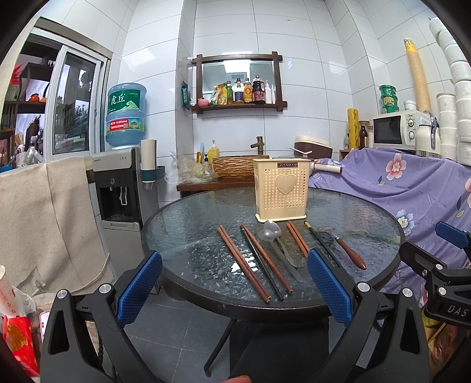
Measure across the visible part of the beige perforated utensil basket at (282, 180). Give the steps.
True size ≈ 15.6 cm
Opposite edges: (281, 158), (283, 220)
Size in the image = √((283 − 281)² + (220 − 158)²) = 62 px
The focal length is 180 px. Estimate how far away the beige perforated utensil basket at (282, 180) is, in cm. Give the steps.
Depth = focal length × true size / size in the image = 180 × 15.6 / 62 = 45.3 cm
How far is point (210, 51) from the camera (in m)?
1.22
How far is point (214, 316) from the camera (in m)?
0.89
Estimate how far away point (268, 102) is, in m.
1.26
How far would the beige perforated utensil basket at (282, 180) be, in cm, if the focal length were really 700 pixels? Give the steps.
Depth = focal length × true size / size in the image = 700 × 15.6 / 62 = 176.1 cm
